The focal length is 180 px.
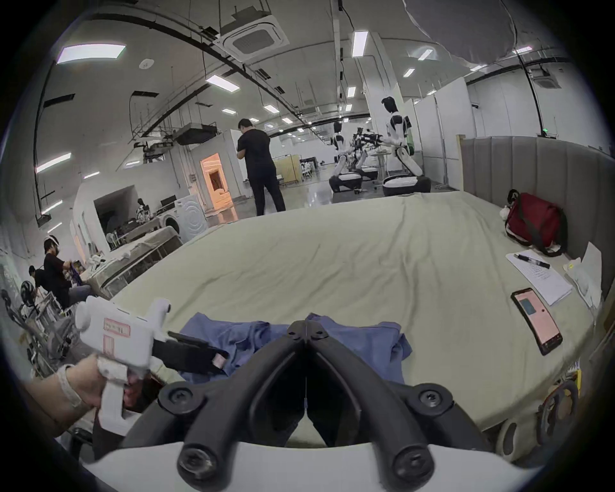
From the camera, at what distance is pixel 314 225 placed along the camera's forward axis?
834 mm

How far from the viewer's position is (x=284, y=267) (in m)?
0.545

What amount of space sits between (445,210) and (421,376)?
758 mm

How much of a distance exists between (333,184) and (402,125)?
2092 millimetres

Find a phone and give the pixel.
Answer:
(536, 320)

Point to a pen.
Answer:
(533, 261)

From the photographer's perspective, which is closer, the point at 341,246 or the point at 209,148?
the point at 341,246

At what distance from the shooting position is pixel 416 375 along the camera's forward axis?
184 millimetres

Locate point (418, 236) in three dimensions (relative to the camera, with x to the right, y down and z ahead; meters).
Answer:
(0.364, -0.032, 0.523)

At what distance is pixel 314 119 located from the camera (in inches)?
272.81

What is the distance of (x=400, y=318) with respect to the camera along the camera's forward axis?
283 mm

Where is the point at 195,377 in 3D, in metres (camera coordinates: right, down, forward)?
(-0.175, 0.206, 0.200)

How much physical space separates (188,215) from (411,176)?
3508 mm

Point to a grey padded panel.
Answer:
(531,167)

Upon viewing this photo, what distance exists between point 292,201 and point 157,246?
124.77 inches

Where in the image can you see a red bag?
(531, 222)

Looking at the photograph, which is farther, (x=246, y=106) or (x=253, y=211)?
(x=246, y=106)

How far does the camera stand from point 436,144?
251.2 centimetres

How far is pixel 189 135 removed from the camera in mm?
4999

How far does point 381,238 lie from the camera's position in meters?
0.576

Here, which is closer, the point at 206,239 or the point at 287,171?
the point at 206,239
